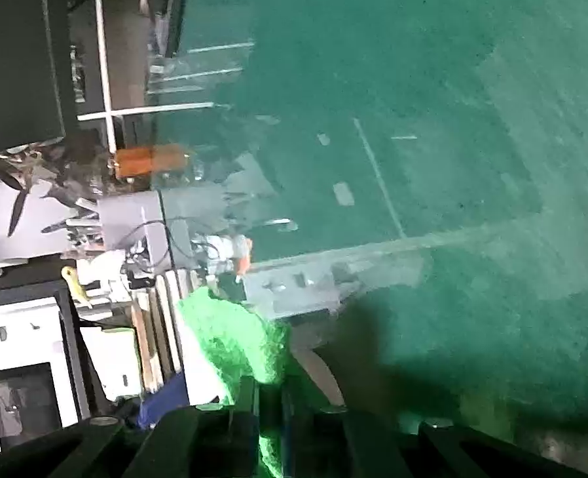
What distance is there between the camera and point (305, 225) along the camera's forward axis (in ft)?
0.716

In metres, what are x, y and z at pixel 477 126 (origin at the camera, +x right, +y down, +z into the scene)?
(0.045, -0.028, 0.111)

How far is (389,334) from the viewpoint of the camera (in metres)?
0.163

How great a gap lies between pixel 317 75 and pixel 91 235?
1.884 feet

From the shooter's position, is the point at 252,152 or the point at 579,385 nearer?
the point at 579,385

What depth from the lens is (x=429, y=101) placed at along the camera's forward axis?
4.98 inches

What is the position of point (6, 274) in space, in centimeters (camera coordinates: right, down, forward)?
(-76.1, 8.4, 113.6)

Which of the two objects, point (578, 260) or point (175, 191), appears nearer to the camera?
point (578, 260)

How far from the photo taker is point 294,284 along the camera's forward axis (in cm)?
23.9

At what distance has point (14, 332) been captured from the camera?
0.994 m

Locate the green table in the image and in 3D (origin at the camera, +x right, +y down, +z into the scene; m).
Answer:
(499,57), at (0.047, -0.042, 0.099)

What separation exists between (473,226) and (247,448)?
7.6 cm

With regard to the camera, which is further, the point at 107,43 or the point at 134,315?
the point at 107,43

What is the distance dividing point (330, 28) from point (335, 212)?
0.070 metres

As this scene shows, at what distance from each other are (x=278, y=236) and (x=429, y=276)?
0.121 metres

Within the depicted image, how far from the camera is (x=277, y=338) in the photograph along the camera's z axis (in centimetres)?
14.0

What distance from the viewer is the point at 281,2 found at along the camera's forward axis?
20.4cm

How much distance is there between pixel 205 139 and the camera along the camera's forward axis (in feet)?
1.202

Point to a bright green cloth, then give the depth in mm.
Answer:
(238, 345), 148 mm
